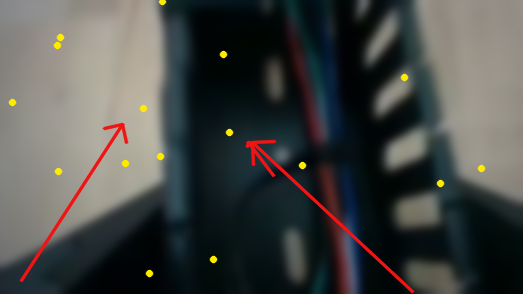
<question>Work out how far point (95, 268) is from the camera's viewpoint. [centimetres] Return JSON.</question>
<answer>{"estimate_cm": 6.4}</answer>
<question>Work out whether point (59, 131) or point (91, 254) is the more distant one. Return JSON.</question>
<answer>{"estimate": "point (59, 131)"}</answer>
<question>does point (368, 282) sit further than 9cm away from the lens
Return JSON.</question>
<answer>{"estimate": true}</answer>
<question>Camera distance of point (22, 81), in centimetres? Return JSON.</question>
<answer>{"estimate_cm": 12.9}</answer>
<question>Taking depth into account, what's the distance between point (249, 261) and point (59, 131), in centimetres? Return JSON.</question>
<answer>{"estimate_cm": 6.6}</answer>
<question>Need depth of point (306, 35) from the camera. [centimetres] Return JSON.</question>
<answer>{"estimate_cm": 11.8}</answer>
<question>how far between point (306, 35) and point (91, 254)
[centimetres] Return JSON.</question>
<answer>{"estimate_cm": 7.9}</answer>
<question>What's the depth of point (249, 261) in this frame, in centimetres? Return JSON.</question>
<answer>{"estimate_cm": 11.3}</answer>
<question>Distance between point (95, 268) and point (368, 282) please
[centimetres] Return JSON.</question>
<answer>{"estimate_cm": 7.3}</answer>
